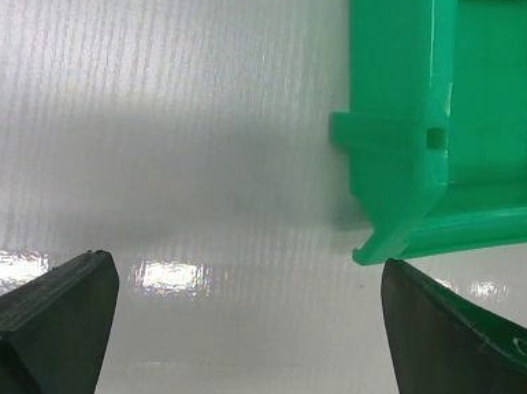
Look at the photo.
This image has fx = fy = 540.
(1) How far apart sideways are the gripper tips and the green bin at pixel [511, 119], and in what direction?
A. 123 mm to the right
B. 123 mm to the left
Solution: A
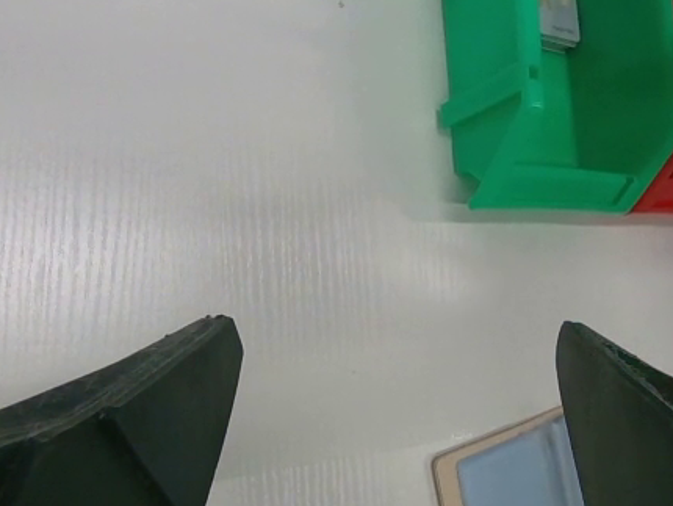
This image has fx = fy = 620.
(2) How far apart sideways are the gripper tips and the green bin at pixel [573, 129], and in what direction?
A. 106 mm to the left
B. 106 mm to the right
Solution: B
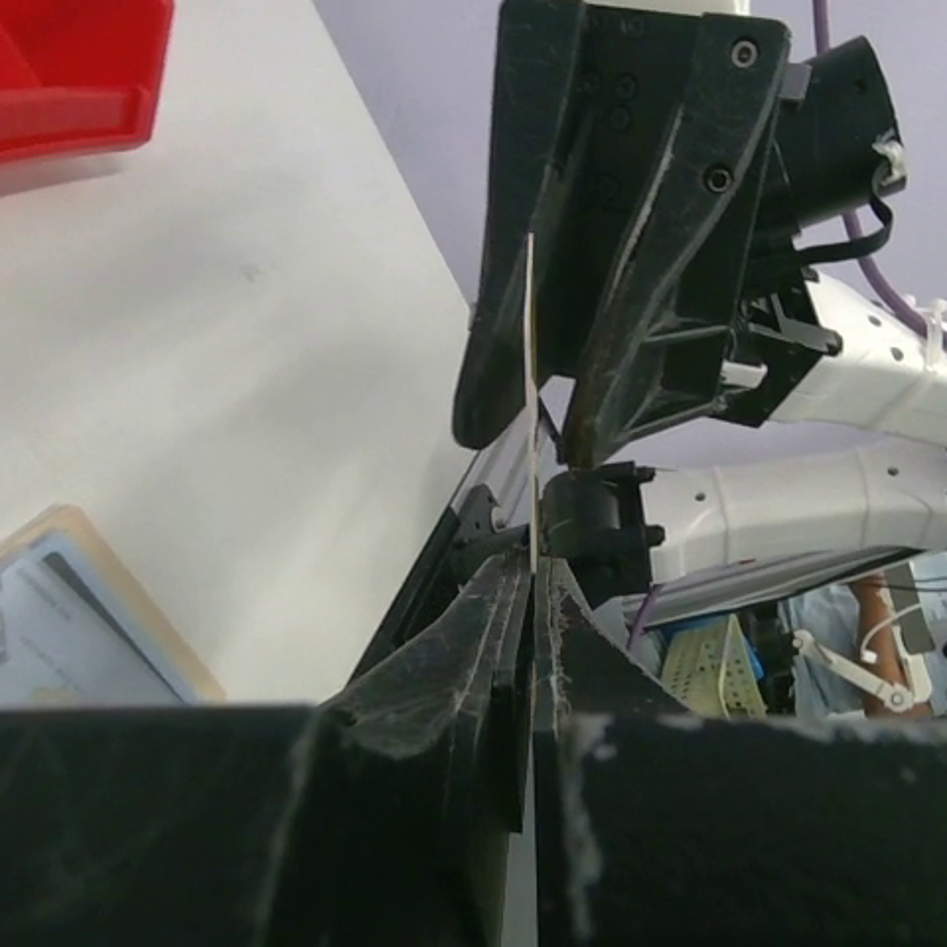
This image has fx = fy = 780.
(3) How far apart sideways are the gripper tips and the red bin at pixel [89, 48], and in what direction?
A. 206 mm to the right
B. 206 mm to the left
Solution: B
